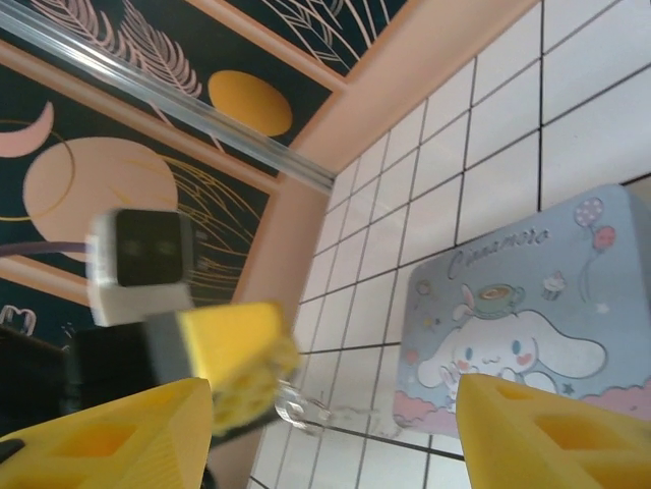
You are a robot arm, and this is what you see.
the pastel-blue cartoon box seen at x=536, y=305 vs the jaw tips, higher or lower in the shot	Higher.
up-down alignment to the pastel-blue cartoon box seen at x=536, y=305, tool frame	Down: 5.4 centimeters.
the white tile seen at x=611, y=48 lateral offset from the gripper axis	Right: 24.6 centimeters.
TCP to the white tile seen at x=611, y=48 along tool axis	32.0 centimeters.
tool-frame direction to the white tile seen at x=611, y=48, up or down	Up.
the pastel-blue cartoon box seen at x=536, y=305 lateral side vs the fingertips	Right.
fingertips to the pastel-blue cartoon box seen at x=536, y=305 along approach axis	11.7 centimeters.
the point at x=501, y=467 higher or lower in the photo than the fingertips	Lower.
